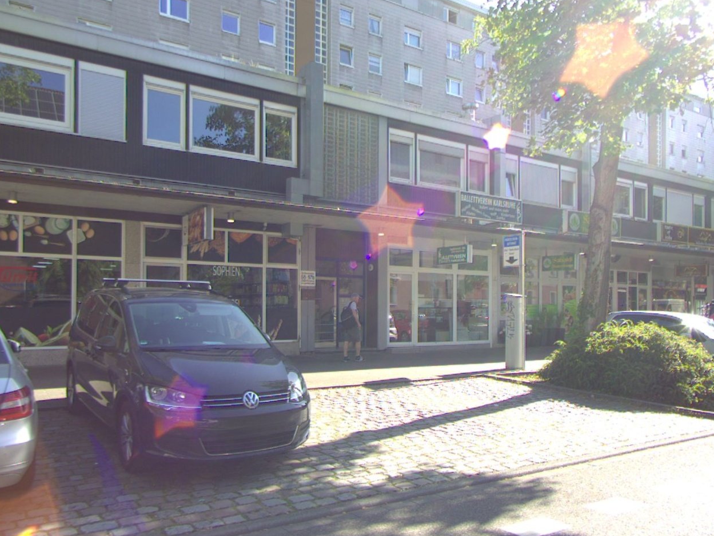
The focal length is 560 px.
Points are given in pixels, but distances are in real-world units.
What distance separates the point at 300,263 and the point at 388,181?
391 centimetres

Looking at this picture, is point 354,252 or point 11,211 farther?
point 354,252

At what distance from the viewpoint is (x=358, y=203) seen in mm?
16385

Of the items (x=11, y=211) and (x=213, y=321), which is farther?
(x=11, y=211)

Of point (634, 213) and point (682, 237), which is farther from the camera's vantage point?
point (634, 213)

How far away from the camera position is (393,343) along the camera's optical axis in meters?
16.6

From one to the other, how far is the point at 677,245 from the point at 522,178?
677cm

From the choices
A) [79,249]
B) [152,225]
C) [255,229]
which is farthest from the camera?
[255,229]

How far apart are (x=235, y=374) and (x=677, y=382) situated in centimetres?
798

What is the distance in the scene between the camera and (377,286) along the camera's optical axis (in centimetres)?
1667

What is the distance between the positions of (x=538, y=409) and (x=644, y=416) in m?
1.40

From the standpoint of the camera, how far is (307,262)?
15.3 meters

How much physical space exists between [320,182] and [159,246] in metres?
5.00

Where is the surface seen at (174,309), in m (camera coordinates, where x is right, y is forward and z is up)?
(-2.90, 8.69, -0.62)

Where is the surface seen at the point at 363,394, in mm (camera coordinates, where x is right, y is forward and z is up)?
(89, 9084, -1977)

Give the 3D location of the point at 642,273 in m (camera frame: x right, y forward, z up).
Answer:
(12.06, 25.05, -0.28)

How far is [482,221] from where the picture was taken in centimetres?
1618

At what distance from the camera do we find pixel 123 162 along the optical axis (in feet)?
41.4

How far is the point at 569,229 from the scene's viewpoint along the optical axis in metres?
20.0

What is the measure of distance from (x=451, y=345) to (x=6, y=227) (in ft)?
40.8

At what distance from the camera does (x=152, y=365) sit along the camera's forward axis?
4900 millimetres

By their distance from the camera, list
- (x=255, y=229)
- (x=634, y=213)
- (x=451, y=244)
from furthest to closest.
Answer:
(x=634, y=213) → (x=451, y=244) → (x=255, y=229)

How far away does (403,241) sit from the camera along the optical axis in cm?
1738
